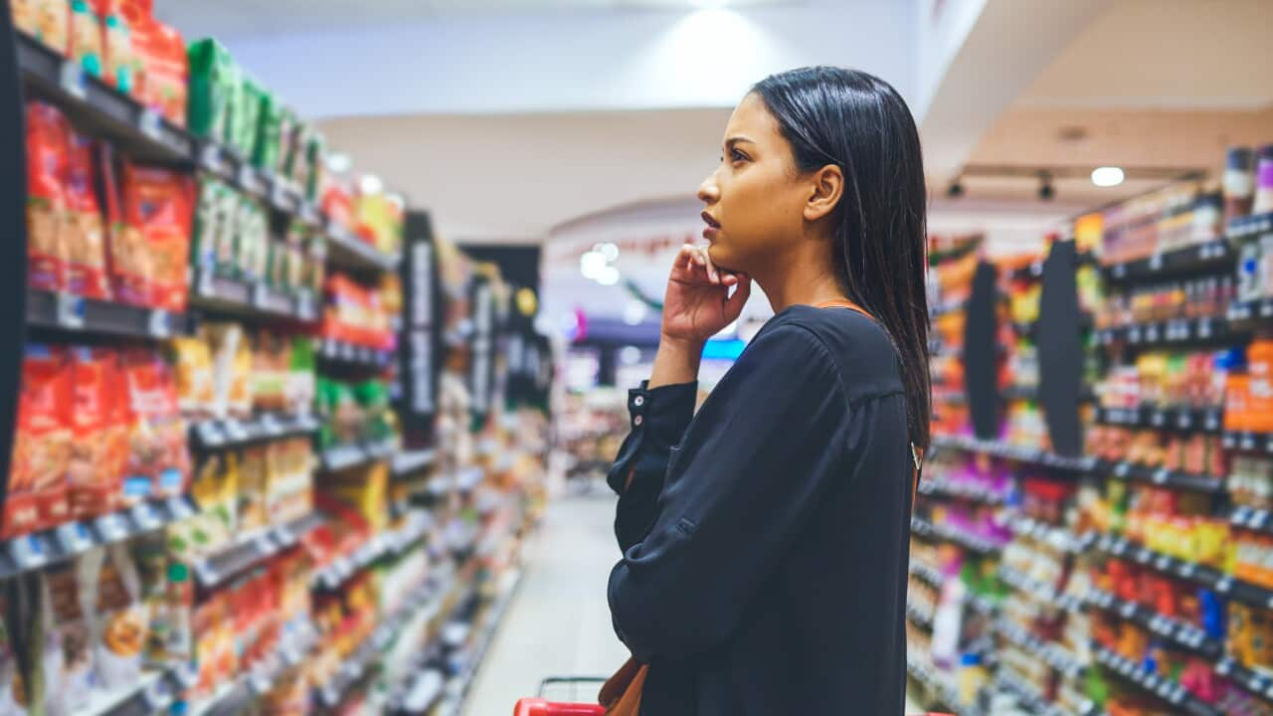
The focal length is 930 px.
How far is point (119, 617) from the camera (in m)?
2.002
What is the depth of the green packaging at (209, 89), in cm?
221.9
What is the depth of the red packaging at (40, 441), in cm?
167.8
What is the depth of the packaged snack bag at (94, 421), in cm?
181.8
